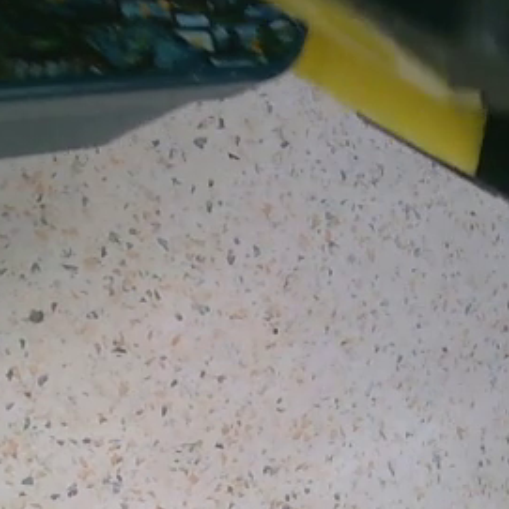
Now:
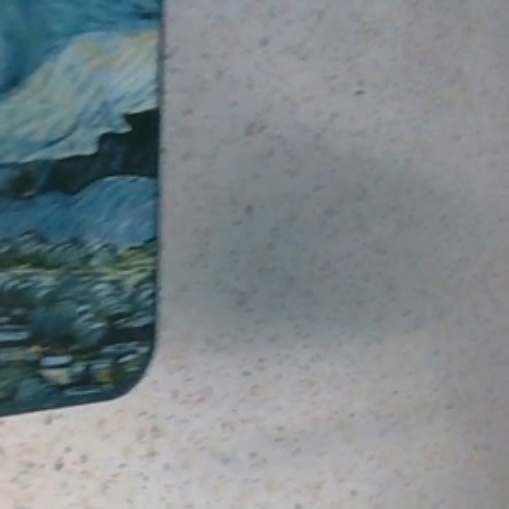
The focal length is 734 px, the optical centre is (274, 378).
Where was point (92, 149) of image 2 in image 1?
out of view
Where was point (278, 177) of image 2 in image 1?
out of view
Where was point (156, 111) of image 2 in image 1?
out of view
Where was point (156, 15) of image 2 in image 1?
out of view
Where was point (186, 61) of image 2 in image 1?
out of view
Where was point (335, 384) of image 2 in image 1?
out of view
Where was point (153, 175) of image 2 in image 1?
out of view
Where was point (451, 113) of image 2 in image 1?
out of view
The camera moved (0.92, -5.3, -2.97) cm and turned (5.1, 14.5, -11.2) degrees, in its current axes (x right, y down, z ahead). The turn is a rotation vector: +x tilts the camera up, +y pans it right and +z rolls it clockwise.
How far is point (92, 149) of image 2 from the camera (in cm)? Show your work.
In image 1: out of view, so can't triangulate
Depth ~ 15.0 cm
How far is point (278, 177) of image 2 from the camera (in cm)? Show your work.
In image 1: out of view, so can't triangulate
Depth ~ 31.6 cm
